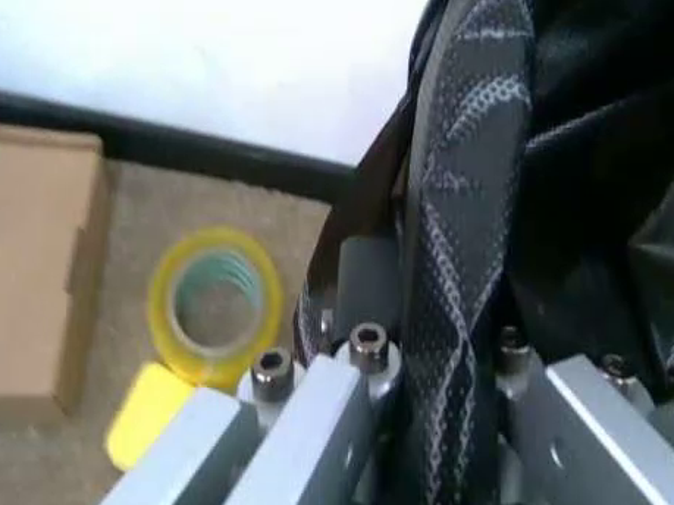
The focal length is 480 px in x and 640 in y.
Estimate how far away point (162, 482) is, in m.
0.067
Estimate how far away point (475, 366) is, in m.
0.090
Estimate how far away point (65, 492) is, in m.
0.377
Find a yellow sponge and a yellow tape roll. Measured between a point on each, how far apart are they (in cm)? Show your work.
Yellow sponge: at (157, 392), depth ≈ 40.7 cm
Yellow tape roll: at (213, 253), depth ≈ 46.9 cm
Offset in the image plane ≈ 9.2 cm
Depth offset = 46.9 - 40.7 = 6.2 cm
Total distance = √(offset in the image plane² + depth offset²) = √(9.2² + 6.2²) = 11.1 cm
